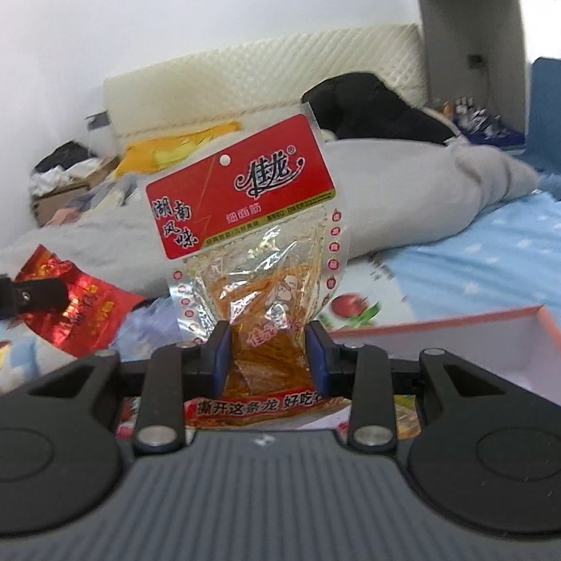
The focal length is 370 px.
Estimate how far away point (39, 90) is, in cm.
188.6
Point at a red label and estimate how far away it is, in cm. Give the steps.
Position in the image: (273, 175)
Edge pixels: (222, 150), (254, 228)
Apparent size = √((254 − 222)² + (228 − 150)²) = 84 px
Actual size ≈ 4.2 cm
Distance = focal length × actual size ÷ apparent size = 370 × 4.2 ÷ 84 = 18.5 cm
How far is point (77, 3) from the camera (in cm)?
168.9
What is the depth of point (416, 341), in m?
0.410
